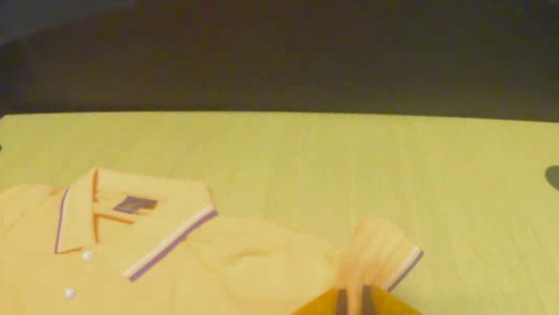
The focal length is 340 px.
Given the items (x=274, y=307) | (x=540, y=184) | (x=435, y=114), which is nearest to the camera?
(x=274, y=307)

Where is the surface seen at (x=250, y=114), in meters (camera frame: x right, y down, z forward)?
(-0.037, -0.059, 0.398)

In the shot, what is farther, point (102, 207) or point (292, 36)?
point (292, 36)

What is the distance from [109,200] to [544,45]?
49.9 cm

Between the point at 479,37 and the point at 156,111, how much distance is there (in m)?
0.422

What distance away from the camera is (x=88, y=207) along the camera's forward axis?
10.96 inches

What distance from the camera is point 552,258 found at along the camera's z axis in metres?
0.171

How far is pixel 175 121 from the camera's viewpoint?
0.397 m

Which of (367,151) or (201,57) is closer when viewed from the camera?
(367,151)

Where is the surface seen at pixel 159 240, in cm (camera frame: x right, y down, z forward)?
(-10.2, 7.5, 25.2)

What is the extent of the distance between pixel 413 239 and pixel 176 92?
346 millimetres

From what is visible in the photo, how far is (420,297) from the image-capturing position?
0.175 m

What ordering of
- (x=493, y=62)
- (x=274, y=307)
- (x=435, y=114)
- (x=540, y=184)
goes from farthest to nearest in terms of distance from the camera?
(x=435, y=114), (x=493, y=62), (x=540, y=184), (x=274, y=307)

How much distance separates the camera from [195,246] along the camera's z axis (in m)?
0.251

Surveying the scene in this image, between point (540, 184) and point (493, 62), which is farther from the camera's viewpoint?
point (493, 62)

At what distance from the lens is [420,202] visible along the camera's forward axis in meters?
0.244

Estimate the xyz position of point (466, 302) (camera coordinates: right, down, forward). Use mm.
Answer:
(112, 106, 164)

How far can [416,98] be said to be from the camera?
1.170 feet

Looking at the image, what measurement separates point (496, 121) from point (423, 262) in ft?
0.822

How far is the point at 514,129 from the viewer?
1.027 feet

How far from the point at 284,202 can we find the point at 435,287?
0.137 meters

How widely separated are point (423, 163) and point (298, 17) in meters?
0.212

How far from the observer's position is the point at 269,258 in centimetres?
22.8
